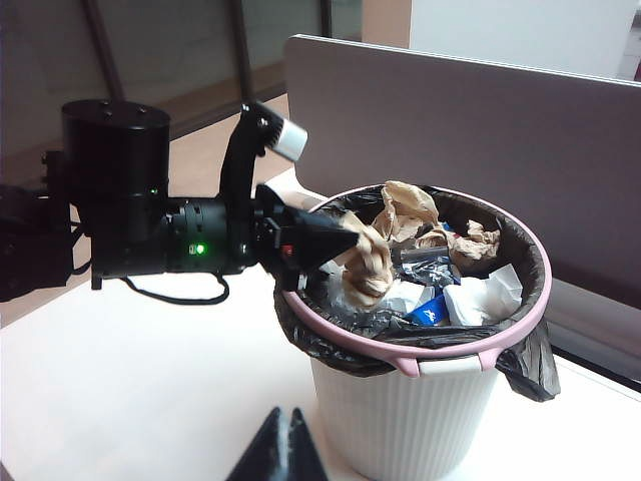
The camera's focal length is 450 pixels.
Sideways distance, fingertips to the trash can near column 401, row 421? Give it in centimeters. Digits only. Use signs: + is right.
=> 7.2
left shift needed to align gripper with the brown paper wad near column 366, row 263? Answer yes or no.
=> No.
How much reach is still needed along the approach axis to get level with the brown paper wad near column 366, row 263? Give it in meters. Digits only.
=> 0.281
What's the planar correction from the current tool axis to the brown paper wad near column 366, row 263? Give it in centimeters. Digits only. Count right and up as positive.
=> 3.9, -15.4
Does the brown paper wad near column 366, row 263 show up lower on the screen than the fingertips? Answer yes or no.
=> No.
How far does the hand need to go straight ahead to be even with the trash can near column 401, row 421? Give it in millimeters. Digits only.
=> 205
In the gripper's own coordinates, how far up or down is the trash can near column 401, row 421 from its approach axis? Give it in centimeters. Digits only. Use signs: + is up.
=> -27.4
